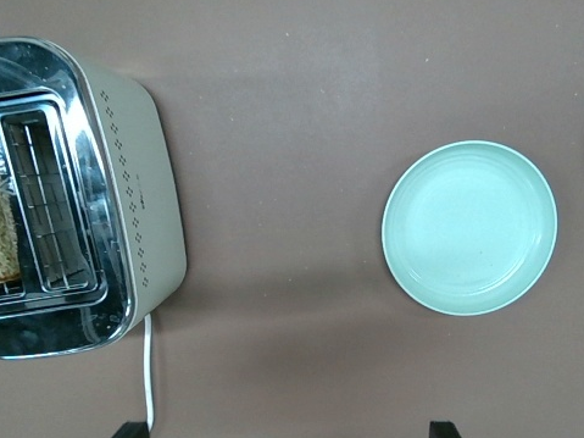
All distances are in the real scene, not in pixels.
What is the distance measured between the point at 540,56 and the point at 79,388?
0.670m

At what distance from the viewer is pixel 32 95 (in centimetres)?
36.8

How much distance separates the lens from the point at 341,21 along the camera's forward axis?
1.724 feet

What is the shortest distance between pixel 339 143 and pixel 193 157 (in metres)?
0.167

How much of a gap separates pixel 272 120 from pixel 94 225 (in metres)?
0.240

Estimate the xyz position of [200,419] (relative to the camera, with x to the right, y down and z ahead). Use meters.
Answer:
(-0.115, 0.253, 0.587)

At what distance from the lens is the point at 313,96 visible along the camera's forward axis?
1.759ft

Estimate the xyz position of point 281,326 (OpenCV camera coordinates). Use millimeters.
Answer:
(-13, 130, 568)

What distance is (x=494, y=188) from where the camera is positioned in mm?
530

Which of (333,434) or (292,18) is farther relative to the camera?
(333,434)

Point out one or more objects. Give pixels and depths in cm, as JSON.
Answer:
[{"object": "toaster", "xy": [50, 193], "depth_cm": 41.6}]

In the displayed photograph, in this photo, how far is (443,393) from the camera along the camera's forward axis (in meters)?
0.567

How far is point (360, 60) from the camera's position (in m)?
0.529

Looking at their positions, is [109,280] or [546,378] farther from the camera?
[546,378]

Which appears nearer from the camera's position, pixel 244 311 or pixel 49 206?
pixel 49 206

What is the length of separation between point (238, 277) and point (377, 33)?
31.6cm

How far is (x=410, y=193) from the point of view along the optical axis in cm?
53.4

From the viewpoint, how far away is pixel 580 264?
0.539 m
